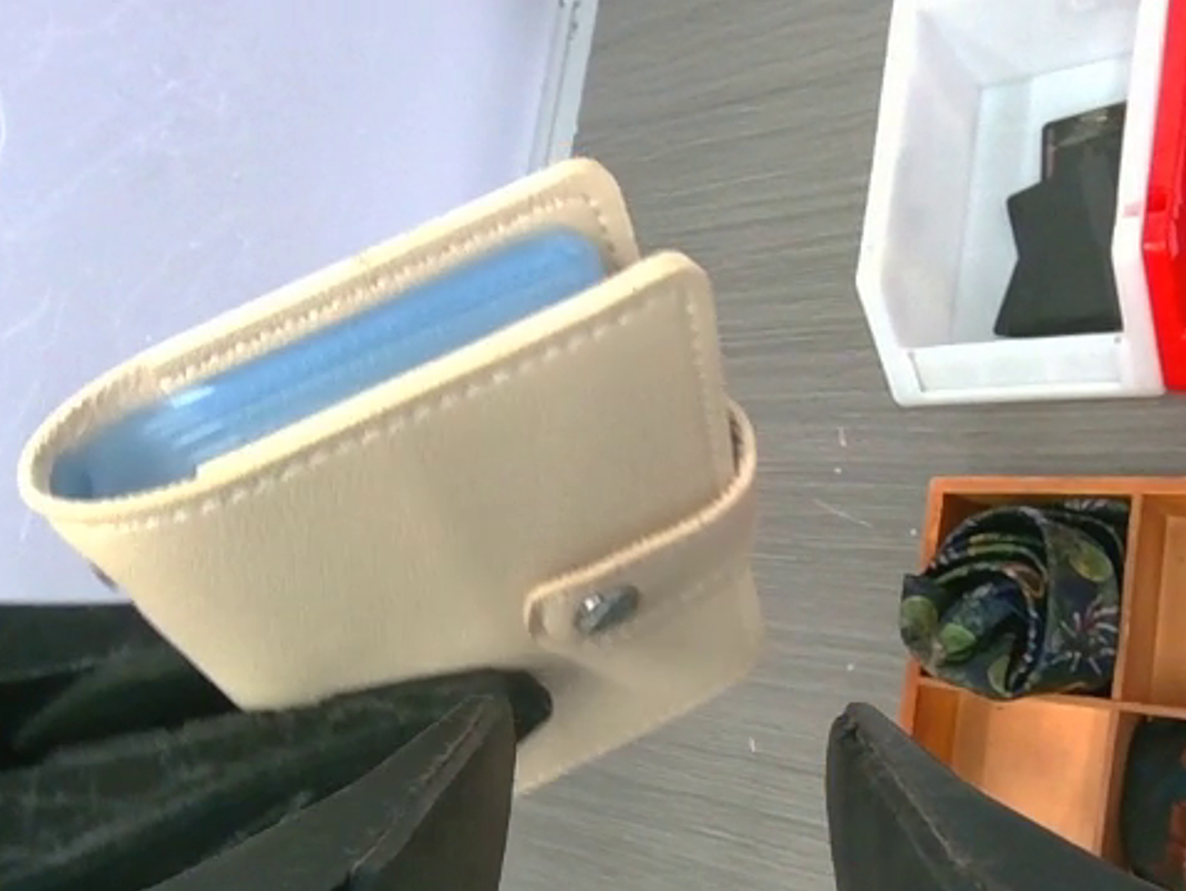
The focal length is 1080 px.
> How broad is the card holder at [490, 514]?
I'd put it at 7.5 cm.
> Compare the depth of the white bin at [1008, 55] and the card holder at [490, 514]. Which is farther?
The white bin is the farther one.
